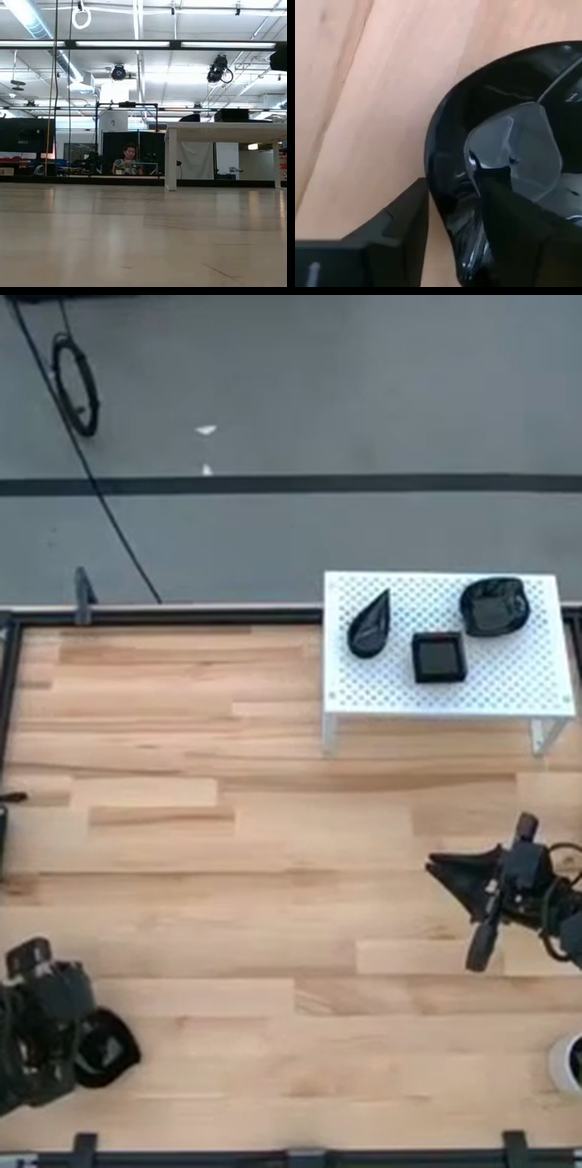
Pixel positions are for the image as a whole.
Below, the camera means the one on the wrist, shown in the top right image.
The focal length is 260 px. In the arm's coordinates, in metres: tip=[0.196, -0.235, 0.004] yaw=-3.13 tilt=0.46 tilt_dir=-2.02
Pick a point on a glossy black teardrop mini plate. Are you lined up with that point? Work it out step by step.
Glossy black teardrop mini plate: at (542, 144)
Going straight down, the gripper lands at: (456, 191)
Error right in the picture ≈ 0.032 m
Error up in the picture ≈ 0.020 m
Picture right, in the arm's axes = (cos(yaw), sin(yaw)) = (cos(-3.13), sin(-3.13)) = (-1.000, -0.012)
Picture up, in the arm's axes = (-sin(yaw), cos(yaw)) = (0.012, -1.000)
Move = error right × picture right + error up × picture up = 0.032 × (-1.000, -0.012) + 0.020 × (0.012, -1.000) = (-0.032, -0.020) m
New position = tip + move = (0.196, -0.235) + (-0.032, -0.020) = (0.164, -0.255) m
Length of the move = √((-0.032)² + (-0.020)²) = 0.038 m
Lined up (within 0.02 m)? 0.038 ≥ 0.02, so no
